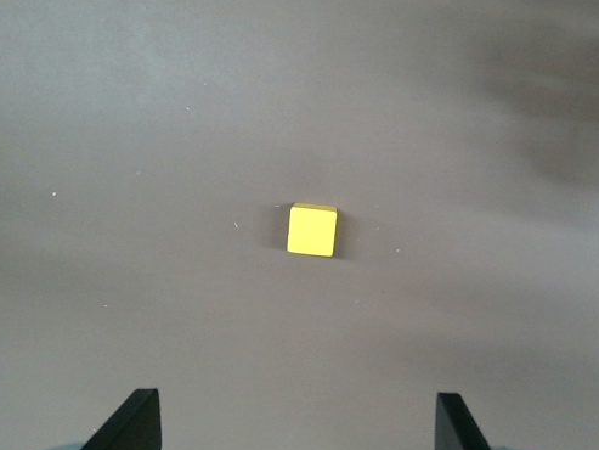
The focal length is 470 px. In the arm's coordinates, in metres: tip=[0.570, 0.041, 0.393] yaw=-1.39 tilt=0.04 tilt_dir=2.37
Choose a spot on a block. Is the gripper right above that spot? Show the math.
Block: pixel (312, 230)
Going straight down, the gripper lands at: (329, 244)
Offset right in the picture ~ -0.018 m
Offset up in the picture ~ 0.015 m
Picture right, in the arm's axes = (cos(yaw), sin(yaw)) = (cos(-1.39), sin(-1.39)) = (0.180, -0.984)
Picture up, in the arm's axes = (-sin(yaw), cos(yaw)) = (0.984, 0.180)
Move = offset right * picture right + offset up * picture up = -0.018 * (0.180, -0.984) + 0.015 * (0.984, 0.180) = (0.012, 0.020) m
Goal = tip + move = (0.570, 0.041) + (0.012, 0.020) = (0.582, 0.061) m
Length of the move = sqrt(0.012**2 + 0.020**2) = 0.023 m
Lined up (within 0.02 m)? 0.023 >= 0.02, so no
